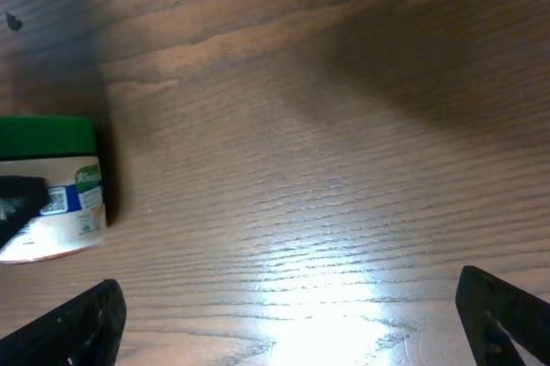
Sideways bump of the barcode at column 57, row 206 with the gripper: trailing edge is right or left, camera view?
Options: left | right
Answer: right
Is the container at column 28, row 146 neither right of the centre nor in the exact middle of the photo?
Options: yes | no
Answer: yes
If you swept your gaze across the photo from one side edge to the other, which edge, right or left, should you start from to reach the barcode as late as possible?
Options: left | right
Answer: right
